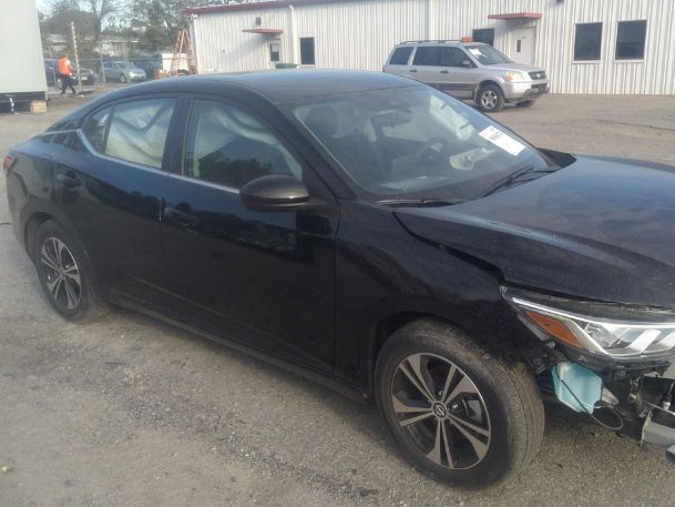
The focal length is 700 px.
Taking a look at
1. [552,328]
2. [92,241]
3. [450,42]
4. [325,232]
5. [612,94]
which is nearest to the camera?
[552,328]

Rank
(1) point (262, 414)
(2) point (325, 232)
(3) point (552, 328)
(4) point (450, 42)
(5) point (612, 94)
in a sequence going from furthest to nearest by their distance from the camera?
1. (5) point (612, 94)
2. (4) point (450, 42)
3. (1) point (262, 414)
4. (2) point (325, 232)
5. (3) point (552, 328)

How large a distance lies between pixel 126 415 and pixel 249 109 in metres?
1.73

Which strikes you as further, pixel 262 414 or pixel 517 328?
pixel 262 414

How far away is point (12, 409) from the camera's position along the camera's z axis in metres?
3.92

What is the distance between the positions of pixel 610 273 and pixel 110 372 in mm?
3007

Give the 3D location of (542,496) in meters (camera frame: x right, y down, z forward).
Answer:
(0.85, 1.01, 2.89)

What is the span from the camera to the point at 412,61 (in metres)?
19.4

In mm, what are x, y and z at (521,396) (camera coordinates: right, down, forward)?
(704, 546, 2655)

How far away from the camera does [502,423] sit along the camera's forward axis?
8.79 feet

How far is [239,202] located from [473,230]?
1.27m

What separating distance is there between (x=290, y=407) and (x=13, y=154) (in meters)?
3.05

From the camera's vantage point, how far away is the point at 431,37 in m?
27.4

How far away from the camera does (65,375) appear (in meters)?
4.28

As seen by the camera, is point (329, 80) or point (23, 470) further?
point (329, 80)

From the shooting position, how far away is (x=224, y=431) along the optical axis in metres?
3.56

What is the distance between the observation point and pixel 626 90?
23668 mm

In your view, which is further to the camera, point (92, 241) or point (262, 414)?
point (92, 241)

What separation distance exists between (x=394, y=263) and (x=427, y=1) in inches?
1040

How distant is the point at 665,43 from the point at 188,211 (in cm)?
2304

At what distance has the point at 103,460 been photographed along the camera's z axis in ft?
11.1

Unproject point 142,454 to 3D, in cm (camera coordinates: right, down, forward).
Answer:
(-92, 95, 342)

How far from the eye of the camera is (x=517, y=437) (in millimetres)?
2673
